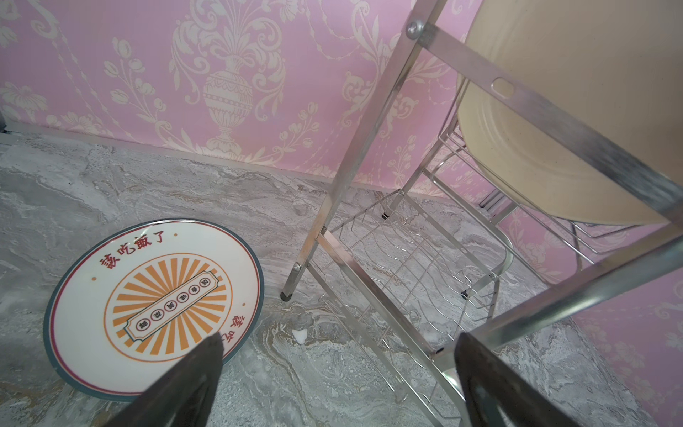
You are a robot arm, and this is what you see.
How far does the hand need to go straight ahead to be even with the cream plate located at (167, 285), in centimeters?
16.0 cm
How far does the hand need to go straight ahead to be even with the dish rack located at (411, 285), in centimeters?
29.2 cm
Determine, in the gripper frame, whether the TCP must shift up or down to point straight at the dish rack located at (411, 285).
down
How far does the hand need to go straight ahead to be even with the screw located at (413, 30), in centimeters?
11.2 cm
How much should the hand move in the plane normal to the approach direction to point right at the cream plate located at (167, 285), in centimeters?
left: 21.0 cm, then down: 12.1 cm
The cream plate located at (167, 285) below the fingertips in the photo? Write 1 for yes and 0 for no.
0
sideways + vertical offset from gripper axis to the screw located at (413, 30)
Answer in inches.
right: 1.8 in, then up: 4.5 in
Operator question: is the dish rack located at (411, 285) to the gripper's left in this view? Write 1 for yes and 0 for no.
0
